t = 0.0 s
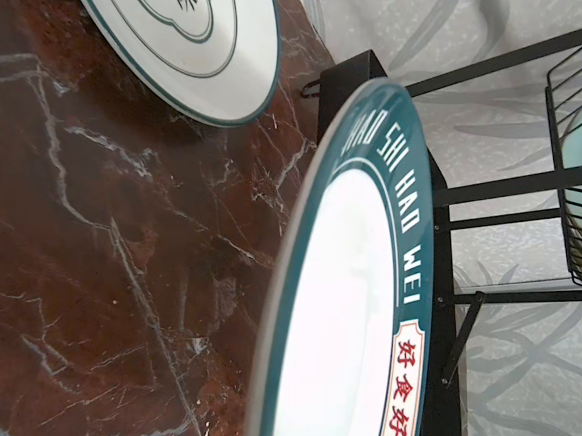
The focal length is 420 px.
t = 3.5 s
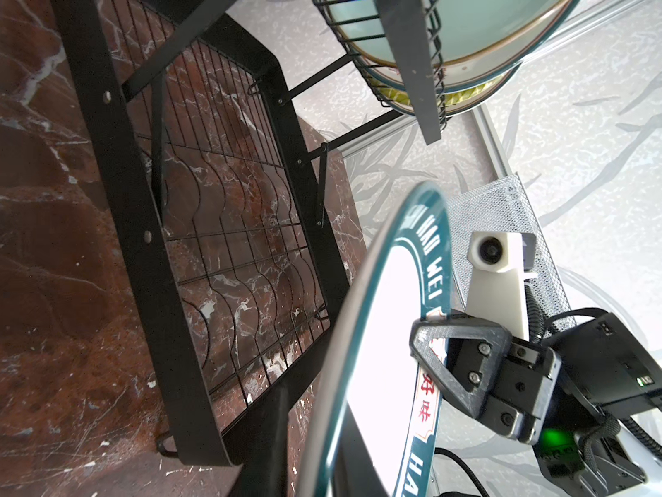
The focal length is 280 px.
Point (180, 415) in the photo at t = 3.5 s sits 183 mm from the camera.
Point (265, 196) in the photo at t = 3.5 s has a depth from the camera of 422 mm.
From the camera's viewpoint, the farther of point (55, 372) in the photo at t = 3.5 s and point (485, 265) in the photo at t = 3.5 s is point (485, 265) in the photo at t = 3.5 s.
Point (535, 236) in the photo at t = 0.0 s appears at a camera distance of 808 mm.
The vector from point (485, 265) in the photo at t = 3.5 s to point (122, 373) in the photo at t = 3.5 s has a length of 297 mm.
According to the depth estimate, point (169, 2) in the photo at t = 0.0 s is 288 mm from the camera.
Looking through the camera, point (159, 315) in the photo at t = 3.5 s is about 184 mm away.
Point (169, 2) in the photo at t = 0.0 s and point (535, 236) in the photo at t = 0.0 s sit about 761 mm from each other.
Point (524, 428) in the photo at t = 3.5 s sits 204 mm from the camera.
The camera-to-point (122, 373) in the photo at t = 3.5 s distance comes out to 195 mm.
